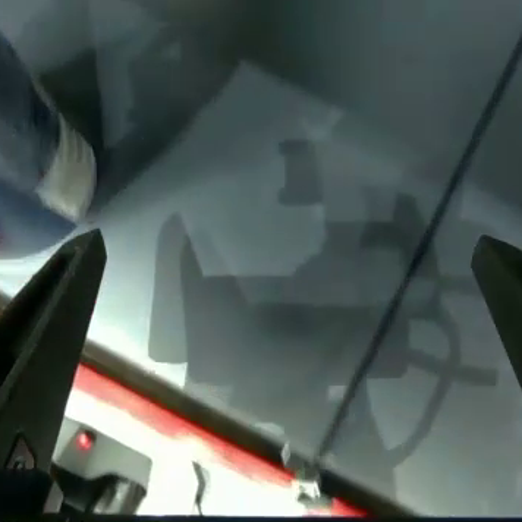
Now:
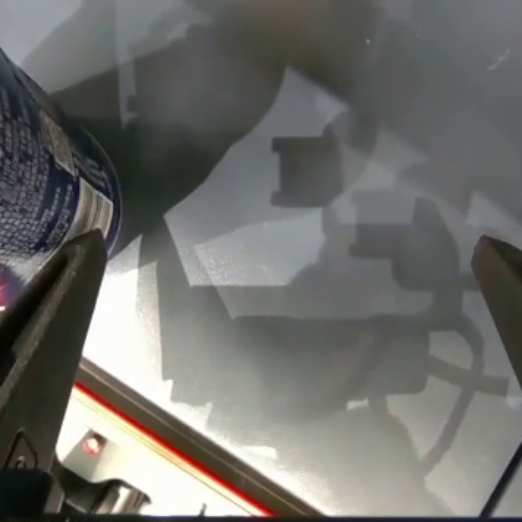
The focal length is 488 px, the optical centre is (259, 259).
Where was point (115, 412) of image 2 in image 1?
hidden
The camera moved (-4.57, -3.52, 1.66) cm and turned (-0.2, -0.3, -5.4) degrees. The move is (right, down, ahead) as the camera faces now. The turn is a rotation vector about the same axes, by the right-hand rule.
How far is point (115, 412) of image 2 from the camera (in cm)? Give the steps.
Same point in image 1: hidden, so can't triangulate
Depth by eye: about 17.5 cm
